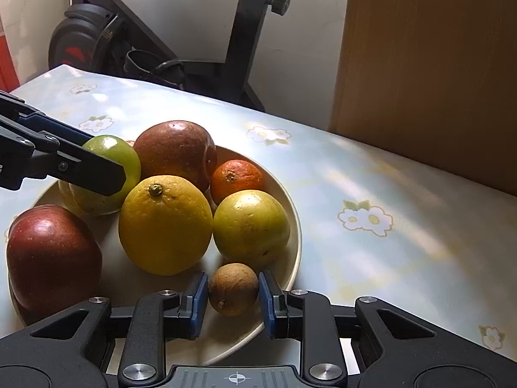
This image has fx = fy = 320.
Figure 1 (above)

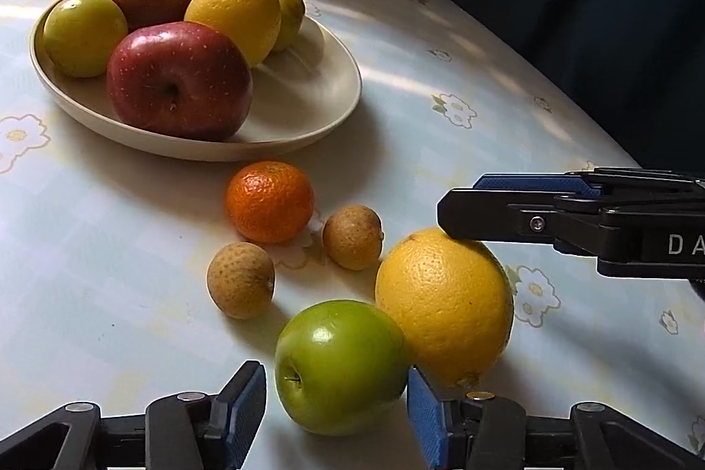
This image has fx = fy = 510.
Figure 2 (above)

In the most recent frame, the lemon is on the left.
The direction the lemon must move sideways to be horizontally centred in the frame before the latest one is right.
